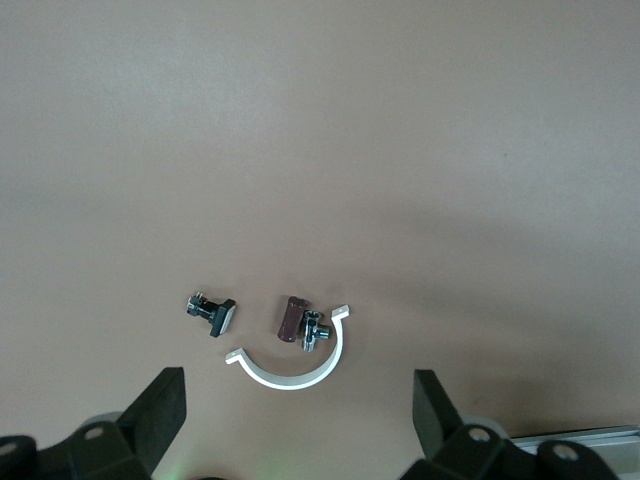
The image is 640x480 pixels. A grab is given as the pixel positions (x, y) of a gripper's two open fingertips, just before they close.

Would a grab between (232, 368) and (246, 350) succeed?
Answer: No

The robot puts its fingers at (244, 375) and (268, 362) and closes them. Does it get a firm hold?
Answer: Yes

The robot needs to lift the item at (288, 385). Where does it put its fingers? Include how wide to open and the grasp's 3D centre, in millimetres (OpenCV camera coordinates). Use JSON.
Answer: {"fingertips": [[291, 367], [307, 390]], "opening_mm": 48, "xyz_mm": [-37, 209, 600]}

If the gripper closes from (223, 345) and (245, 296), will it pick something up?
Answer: No

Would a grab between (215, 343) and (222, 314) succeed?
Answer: No

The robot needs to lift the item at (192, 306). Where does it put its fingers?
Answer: [[202, 334], [230, 287]]

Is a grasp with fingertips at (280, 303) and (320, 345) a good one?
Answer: Yes

